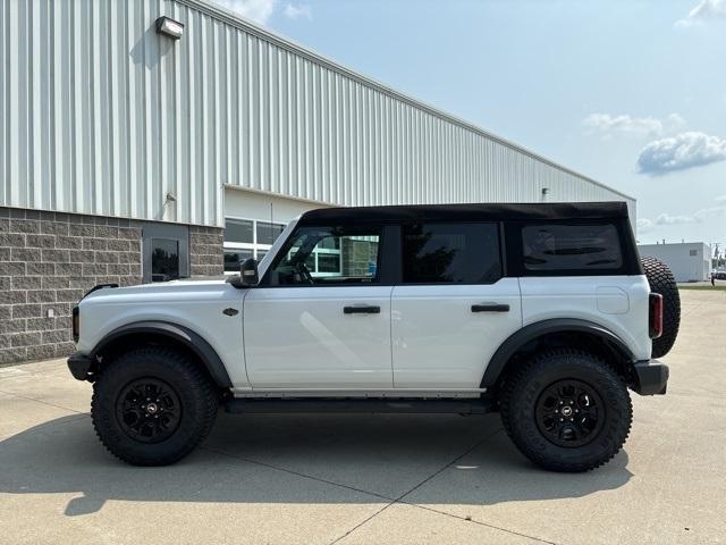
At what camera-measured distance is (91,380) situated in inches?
174

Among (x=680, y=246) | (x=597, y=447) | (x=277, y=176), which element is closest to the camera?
(x=597, y=447)

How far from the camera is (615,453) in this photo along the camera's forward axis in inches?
158

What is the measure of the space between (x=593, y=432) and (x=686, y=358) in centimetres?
621

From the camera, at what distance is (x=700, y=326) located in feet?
44.7

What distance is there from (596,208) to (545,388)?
137cm

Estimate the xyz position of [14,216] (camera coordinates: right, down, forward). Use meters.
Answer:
(-4.95, -0.80, 8.08)

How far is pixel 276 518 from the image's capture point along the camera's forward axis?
3.37 m

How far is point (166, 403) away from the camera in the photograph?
13.9 ft

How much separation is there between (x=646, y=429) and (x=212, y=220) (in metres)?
8.18

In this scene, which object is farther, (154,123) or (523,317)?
(154,123)

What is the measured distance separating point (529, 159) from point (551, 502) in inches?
881

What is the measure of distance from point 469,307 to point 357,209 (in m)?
1.14

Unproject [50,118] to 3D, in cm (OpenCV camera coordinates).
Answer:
(-460, -226, 839)

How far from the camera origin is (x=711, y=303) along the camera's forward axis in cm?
2136

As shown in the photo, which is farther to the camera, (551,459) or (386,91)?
(386,91)

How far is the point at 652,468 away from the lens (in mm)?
4148

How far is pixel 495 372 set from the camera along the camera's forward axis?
13.4 ft

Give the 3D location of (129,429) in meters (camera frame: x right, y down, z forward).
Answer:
(-1.73, 1.16, 4.22)

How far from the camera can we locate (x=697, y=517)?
3350mm

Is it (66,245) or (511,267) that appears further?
(66,245)

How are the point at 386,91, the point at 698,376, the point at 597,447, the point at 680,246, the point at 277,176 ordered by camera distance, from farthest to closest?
the point at 680,246, the point at 386,91, the point at 277,176, the point at 698,376, the point at 597,447

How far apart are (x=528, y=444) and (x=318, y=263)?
2015 millimetres
